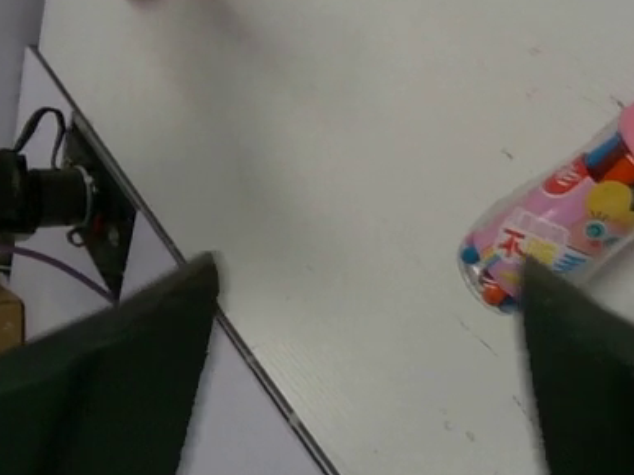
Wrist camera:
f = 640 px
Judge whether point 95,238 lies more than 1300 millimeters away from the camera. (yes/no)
No
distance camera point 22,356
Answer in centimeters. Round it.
~9 centimeters
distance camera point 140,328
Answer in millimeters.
~108 millimeters
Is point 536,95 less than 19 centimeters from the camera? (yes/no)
No
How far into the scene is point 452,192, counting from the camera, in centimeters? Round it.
~34 centimeters
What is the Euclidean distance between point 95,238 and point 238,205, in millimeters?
~285 millimeters
